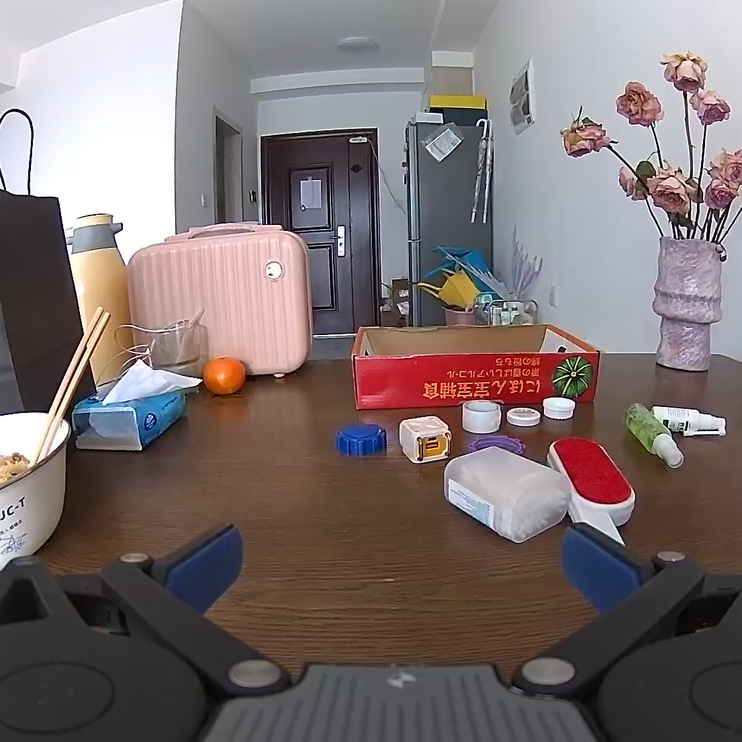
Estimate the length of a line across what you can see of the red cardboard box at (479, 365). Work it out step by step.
Actual size ≈ 32.6 cm
Opposite edges: (353, 368), (599, 364)
Size in pixels = sqrt((599 - 353)^2 + (368 - 364)^2) = 246 px
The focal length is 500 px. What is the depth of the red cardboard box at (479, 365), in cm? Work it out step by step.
Depth = focal length * actual size / size in pixels = 500 * 32.6 / 246 = 66.3 cm
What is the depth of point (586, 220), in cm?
172.0
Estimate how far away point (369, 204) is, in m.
4.75
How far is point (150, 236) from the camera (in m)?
2.65
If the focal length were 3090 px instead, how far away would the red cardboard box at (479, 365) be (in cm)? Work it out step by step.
Depth = focal length * actual size / size in pixels = 3090 * 32.6 / 246 = 409.5 cm
